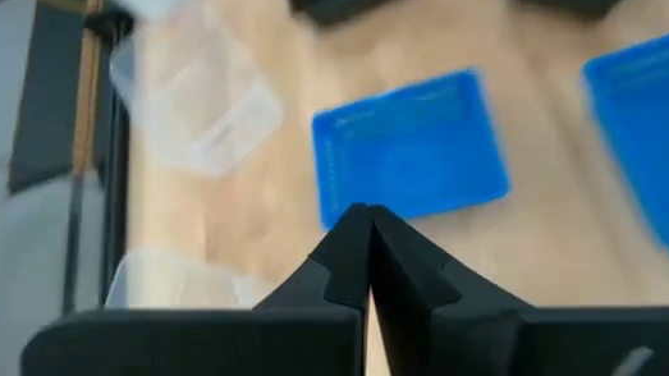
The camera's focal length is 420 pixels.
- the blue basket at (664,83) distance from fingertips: 35.5 cm
